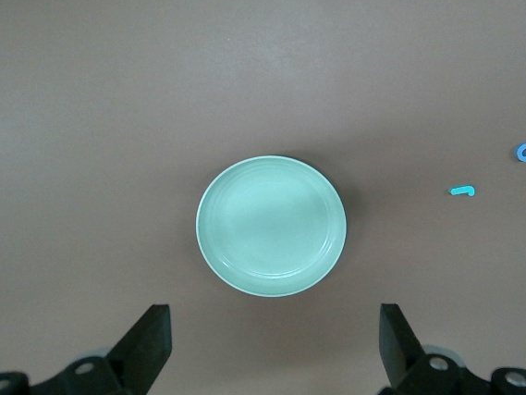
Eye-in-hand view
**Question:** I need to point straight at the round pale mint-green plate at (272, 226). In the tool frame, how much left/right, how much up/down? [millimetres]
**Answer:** The in-plane displacement from the gripper axis to the round pale mint-green plate at (272, 226) amounts to 27 mm left and 35 mm down.

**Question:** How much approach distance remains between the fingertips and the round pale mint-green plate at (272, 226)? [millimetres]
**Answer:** The gripper's remaining advance to be level with the round pale mint-green plate is 329 mm.

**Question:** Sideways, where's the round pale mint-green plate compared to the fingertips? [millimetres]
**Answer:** The left/right displacement of the round pale mint-green plate relative to the tool tip is 27 mm left.

